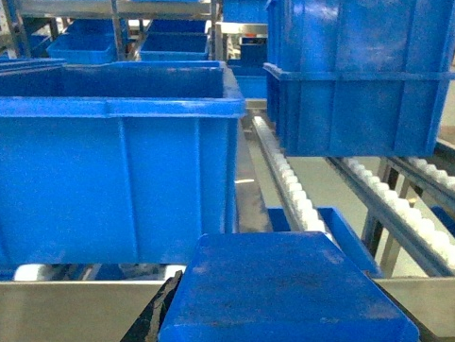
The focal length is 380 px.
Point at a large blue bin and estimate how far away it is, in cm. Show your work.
Position in the image: (328, 114)
Edge pixels: (357, 155), (361, 73)
Size in pixels = sqrt((361 - 357)^2 + (155 - 73)^2) = 82 px
Physical size: about 16.8 cm
Distance from the camera = focal length * physical size / size in pixels = 380 * 16.8 / 82 = 77.9 cm
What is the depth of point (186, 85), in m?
0.74
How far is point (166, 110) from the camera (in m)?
0.33
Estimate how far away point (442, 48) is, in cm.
72.5
